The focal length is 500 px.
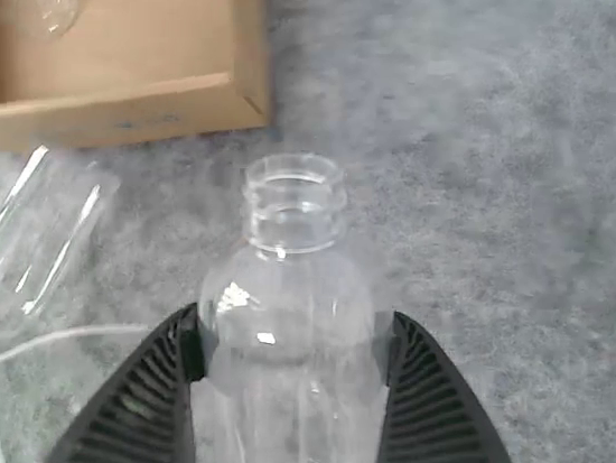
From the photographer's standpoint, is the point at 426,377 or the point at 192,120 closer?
the point at 426,377

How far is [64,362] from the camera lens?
10.05 inches

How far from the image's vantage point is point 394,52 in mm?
249

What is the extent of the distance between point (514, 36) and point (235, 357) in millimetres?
203

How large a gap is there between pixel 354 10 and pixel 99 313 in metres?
0.20

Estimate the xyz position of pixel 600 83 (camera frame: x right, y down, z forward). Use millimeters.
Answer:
(132, -66, 228)

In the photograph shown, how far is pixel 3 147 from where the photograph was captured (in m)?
0.26

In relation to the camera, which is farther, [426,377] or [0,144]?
[0,144]

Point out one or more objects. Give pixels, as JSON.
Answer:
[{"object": "uncapped clear bottle", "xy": [286, 308]}]

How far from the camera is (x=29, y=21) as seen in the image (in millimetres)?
295

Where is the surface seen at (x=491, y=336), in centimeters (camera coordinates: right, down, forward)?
(8.0, 4.6, 21.9)

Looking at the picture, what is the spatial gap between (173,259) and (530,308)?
0.17 m

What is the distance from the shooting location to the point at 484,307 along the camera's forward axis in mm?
222

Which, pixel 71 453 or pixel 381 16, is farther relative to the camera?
pixel 381 16

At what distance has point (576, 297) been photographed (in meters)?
0.21

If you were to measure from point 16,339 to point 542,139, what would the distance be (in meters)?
0.28

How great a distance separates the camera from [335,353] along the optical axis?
128 mm

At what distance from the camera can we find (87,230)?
0.872 ft
